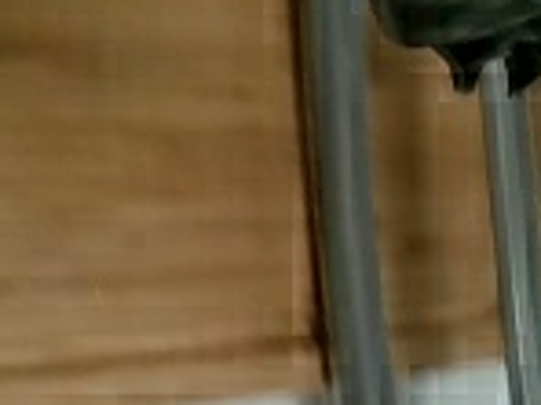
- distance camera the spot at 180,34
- About 331 mm.
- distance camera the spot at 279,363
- About 333 mm.
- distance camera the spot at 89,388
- About 301 mm.
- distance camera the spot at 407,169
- About 368 mm.
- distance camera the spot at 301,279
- About 341 mm.
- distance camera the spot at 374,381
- About 329 mm.
